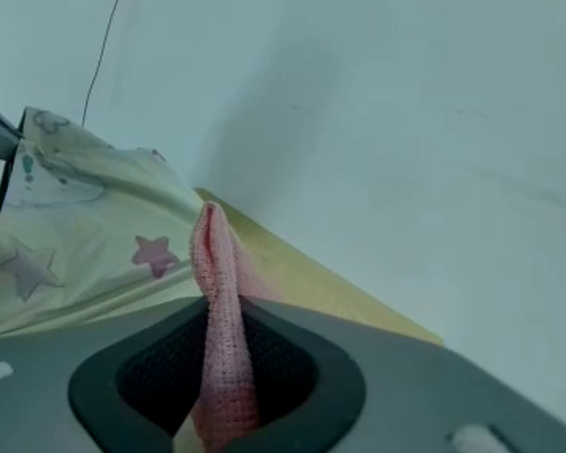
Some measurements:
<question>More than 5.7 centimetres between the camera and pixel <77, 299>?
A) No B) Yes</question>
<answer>B</answer>
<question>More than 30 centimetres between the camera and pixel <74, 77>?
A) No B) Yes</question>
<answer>B</answer>
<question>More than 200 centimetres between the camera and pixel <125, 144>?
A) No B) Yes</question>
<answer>A</answer>
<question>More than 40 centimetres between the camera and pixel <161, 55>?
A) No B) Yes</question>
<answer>B</answer>
